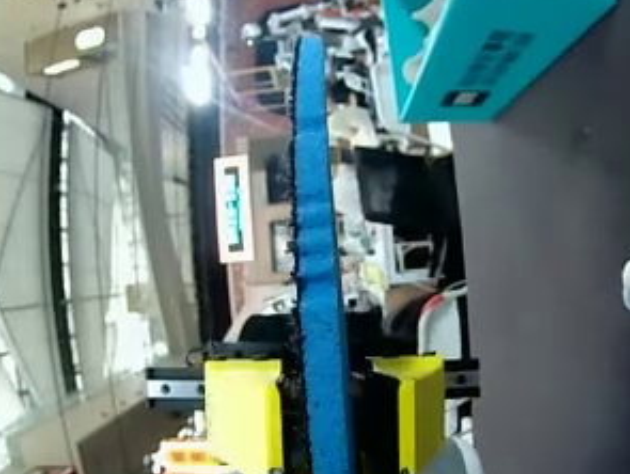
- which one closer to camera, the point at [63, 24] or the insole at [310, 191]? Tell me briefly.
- The insole at [310, 191].
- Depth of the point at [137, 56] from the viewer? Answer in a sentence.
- The depth is 585 centimetres.
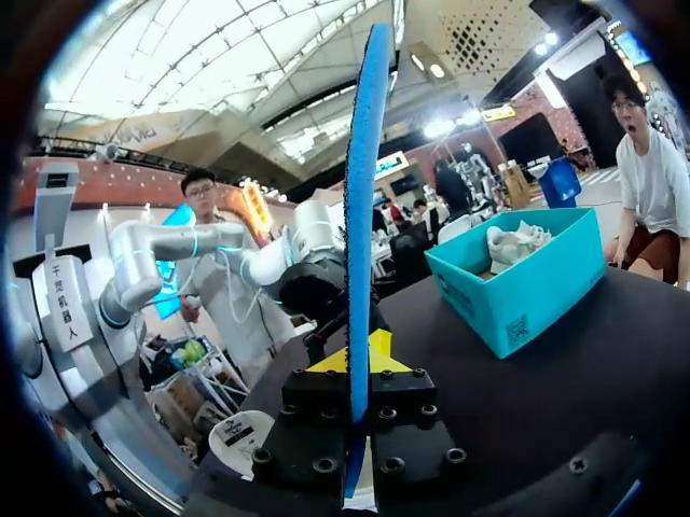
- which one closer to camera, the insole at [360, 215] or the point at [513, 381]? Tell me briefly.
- The insole at [360, 215].
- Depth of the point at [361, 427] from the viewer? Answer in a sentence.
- The depth is 7 centimetres.
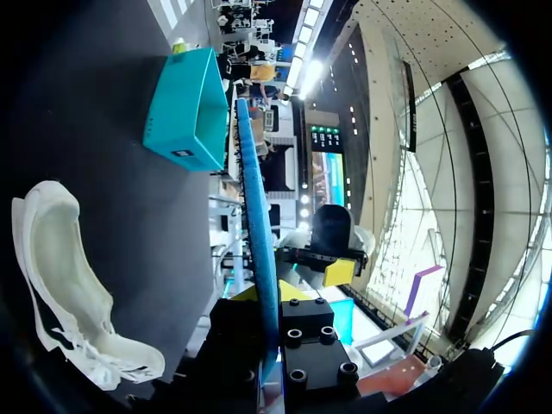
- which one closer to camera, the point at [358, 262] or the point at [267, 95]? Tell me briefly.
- The point at [358, 262].
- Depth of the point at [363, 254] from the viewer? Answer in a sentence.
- The depth is 23 centimetres.
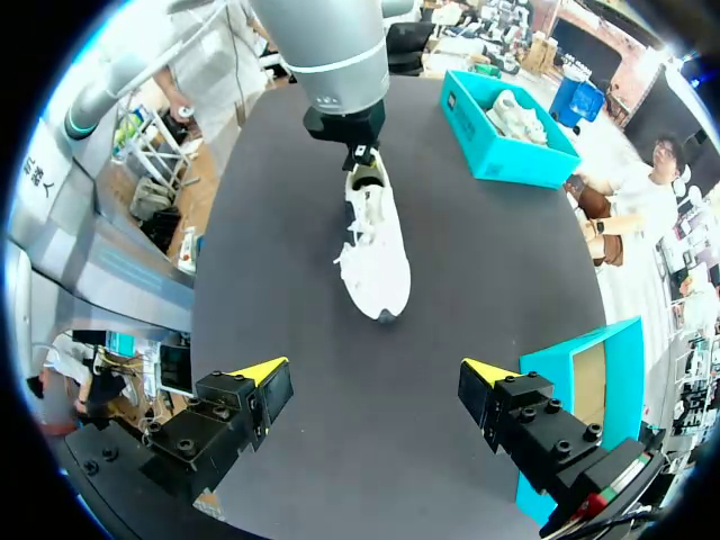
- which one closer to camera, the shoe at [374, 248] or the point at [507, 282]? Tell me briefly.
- The shoe at [374, 248].
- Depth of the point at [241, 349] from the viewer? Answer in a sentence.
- The depth is 37 centimetres.
